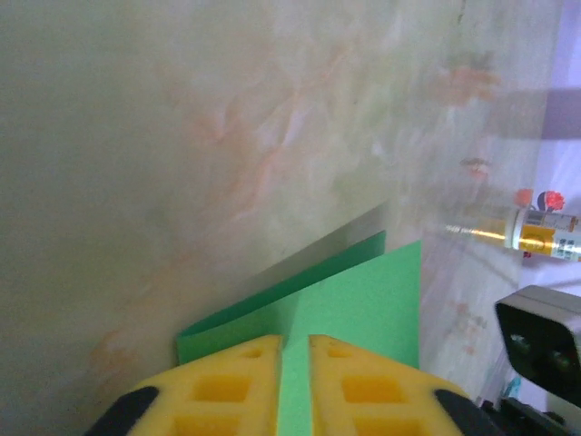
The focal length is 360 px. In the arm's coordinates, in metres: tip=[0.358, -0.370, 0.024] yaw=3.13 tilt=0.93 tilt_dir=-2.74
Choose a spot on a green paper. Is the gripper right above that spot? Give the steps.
Green paper: pixel (366, 306)
Spot straight below the gripper: (292, 328)
Error right in the picture ≈ 0.030 m
Error up in the picture ≈ -0.002 m
Picture right, in the arm's axes = (cos(yaw), sin(yaw)) = (cos(3.13), sin(3.13)) = (-1.000, 0.012)
Picture up, in the arm's axes = (-sin(yaw), cos(yaw)) = (-0.012, -1.000)
Move = error right × picture right + error up × picture up = 0.030 × (-1.000, 0.012) + (-0.002) × (-0.012, -1.000) = (-0.030, 0.002) m
New position = tip + move = (0.358, -0.370) + (-0.030, 0.002) = (0.328, -0.368) m
Length of the move = √((-0.030)² + 0.002²) = 0.030 m
Lined up (within 0.02 m)? 0.030 ≥ 0.02, so no
